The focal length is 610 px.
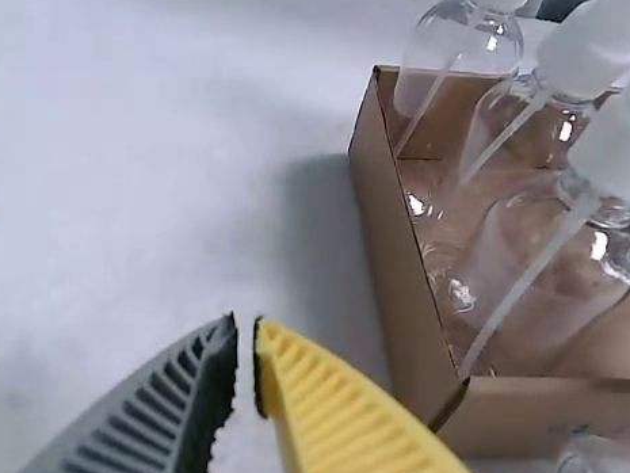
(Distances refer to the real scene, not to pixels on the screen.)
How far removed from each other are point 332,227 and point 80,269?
0.108m

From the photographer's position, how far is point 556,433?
210mm

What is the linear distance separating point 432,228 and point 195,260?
111 mm

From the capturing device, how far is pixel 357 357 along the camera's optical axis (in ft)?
0.775

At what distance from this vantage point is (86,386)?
20.6 cm

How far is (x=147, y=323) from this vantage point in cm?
22.6

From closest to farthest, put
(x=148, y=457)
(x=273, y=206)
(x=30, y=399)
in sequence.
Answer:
(x=148, y=457) < (x=30, y=399) < (x=273, y=206)

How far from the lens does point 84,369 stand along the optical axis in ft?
0.689

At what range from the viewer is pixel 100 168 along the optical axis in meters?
0.268

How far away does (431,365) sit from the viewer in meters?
0.199

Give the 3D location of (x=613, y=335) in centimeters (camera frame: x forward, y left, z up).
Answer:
(26.9, -12.6, -4.2)

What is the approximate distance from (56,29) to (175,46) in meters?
0.064

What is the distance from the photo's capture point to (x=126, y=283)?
23.5cm

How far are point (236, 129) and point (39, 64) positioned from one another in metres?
0.106

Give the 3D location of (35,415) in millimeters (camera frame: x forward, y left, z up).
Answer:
(197, 90, -58)

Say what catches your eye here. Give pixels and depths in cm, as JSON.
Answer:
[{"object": "box", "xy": [393, 277], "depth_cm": 23.3}]

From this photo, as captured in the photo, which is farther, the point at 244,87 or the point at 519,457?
the point at 244,87

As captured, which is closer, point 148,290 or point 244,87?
point 148,290
